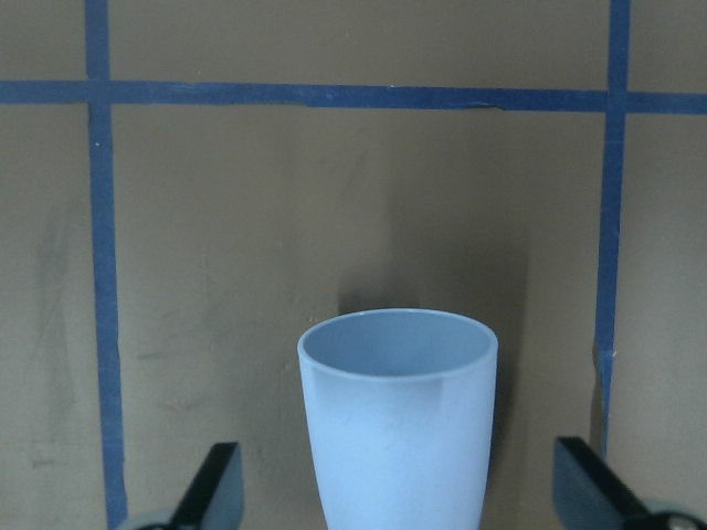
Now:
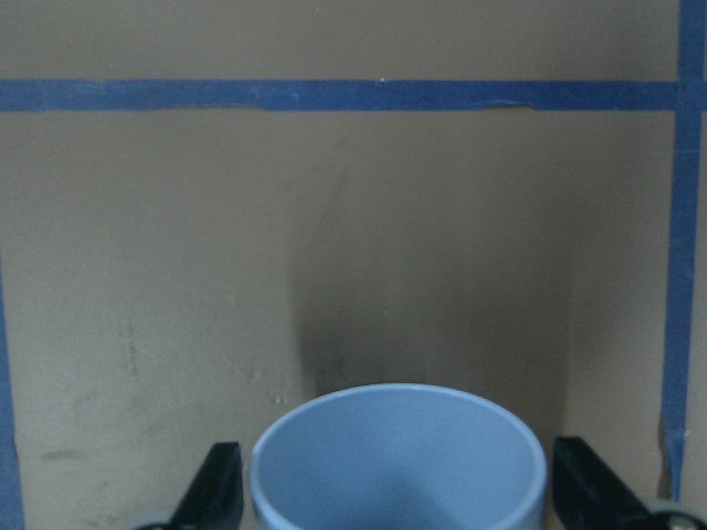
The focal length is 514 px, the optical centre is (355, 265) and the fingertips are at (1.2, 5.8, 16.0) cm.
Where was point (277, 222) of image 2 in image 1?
[314, 188]
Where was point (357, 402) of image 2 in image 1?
[370, 318]
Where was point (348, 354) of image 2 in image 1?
[363, 289]
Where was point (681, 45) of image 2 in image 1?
[610, 64]
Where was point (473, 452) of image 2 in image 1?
[450, 356]
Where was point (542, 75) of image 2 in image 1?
[507, 84]
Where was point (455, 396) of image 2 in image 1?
[440, 315]
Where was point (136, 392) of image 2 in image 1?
[208, 310]
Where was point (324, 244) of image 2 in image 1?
[347, 205]
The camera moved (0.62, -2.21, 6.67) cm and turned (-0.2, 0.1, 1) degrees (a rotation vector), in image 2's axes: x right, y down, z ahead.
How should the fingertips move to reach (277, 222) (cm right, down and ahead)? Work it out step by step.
Same point in image 1: (314, 188)
Lens distortion: small
Without the rotation = (314, 188) rotated by (0.2, -0.1, -1) degrees = (312, 187)
Parallax in x = 312 - 277 = 35 px
Pixels from centre = 312 - 355 = -43 px
Depth = (focal length × move right - pixels from centre × move ahead) / parallax = (514 × 0.62 - (-43) × 6.67) / 35 = (318.68 - (-286.81)) / 35 = 605.49 / 35 = 17.3 cm
Right of the camera = (x - centre x) × depth / focal length = (277 - 355) × 17.3 / 514 = -2.6 cm
Down from the camera = (y - centre y) × depth / focal length = (222 - 265) × 17.3 / 514 = -1.4 cm
From the fingertips = (right, down, depth) - fingertips = (-2.6, -1.4, 17.3) - (1.2, 5.8, 16.0) = (-3.8, -7.2, 1.3) cm
Between the fingers? no
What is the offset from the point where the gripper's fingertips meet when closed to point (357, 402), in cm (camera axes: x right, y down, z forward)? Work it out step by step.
Same point in image 1: (370, 318)
Lens distortion: small
Without the rotation = (370, 318) rotated by (0.2, -0.1, -1) degrees = (370, 316)
Parallax in y = 316 - 402 = -86 px
Pixels from centre = 316 - 265 = 51 px
Depth = (focal length × move down - pixels from centre × move ahead) / parallax = (514 × (-2.21) - 51 × 6.67) / (-86) = (-1135.94 - 340.17) / (-86) = -1476.11 / (-86) = 17.2 cm
Right of the camera = (x - centre x) × depth / focal length = (357 - 355) × 17.2 / 514 = 0.1 cm
Down from the camera = (y - centre y) × depth / focal length = (402 - 265) × 17.2 / 514 = 4.6 cm
From the fingertips = (right, down, depth) - fingertips = (0.1, 4.6, 17.2) - (1.2, 5.8, 16.0) = (-1.1, -1.2, 1.2) cm
Between the fingers? maybe
